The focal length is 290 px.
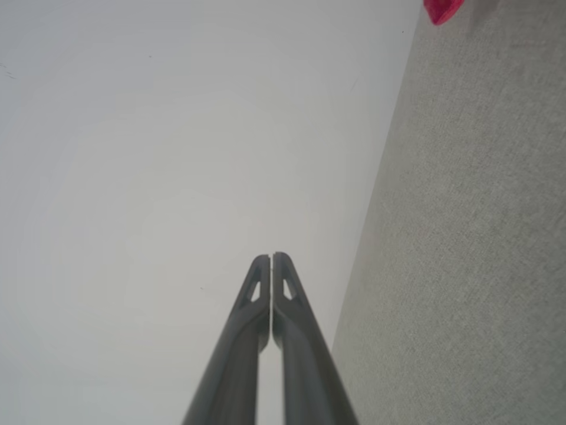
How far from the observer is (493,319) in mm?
180

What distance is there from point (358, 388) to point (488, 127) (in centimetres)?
36.8

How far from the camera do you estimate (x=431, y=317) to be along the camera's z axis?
241mm

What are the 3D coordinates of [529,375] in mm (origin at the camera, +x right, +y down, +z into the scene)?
(129, 85, 155)

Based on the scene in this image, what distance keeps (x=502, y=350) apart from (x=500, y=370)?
0.01 m

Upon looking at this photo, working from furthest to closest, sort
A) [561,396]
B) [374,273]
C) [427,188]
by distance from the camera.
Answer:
[374,273], [427,188], [561,396]

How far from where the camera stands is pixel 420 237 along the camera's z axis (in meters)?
0.27

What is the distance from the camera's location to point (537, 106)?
6.21 inches

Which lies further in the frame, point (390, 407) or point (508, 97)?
point (390, 407)

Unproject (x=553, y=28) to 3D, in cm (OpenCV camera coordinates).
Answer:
(13.8, -9.4, 14.9)

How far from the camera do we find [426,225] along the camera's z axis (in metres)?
0.26

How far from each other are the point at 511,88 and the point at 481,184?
0.192ft

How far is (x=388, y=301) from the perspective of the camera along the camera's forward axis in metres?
0.32

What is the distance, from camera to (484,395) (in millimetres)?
182

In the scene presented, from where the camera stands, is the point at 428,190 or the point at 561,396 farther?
the point at 428,190

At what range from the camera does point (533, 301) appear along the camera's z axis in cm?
15.5

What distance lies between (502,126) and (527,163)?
0.03 m

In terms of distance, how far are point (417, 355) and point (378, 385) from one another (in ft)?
0.37

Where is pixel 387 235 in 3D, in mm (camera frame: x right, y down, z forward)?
(119, 27, 340)

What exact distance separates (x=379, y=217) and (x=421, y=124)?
12.3 centimetres

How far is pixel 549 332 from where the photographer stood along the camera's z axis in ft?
0.48

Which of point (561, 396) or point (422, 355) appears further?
point (422, 355)

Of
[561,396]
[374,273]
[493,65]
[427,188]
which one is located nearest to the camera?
[561,396]
